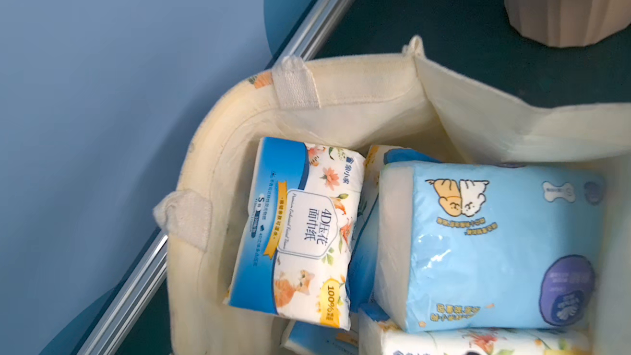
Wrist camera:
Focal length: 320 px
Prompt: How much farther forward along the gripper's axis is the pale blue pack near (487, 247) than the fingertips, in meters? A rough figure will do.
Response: About 0.10 meters along the axis.

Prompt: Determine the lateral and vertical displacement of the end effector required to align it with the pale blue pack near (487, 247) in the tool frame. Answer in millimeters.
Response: It's 119 millimeters right and 42 millimeters down.

